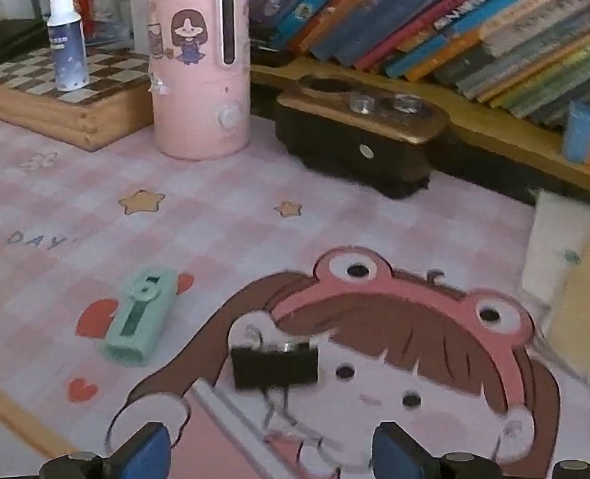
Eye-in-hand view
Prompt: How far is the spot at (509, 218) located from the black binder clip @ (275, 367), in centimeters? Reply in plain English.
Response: Straight-line distance, the spot at (509, 218) to the black binder clip @ (275, 367): 24.1 centimeters.

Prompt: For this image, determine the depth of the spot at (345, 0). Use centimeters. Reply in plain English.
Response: In this image, the depth of the spot at (345, 0) is roughly 48.5 centimeters.

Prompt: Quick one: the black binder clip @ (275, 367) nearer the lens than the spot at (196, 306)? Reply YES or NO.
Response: YES.

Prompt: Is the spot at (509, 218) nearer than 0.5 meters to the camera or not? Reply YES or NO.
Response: YES.

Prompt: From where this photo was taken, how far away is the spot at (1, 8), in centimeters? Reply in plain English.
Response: The spot at (1, 8) sits 79.3 centimeters from the camera.

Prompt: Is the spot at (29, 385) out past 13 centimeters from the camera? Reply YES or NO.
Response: YES.

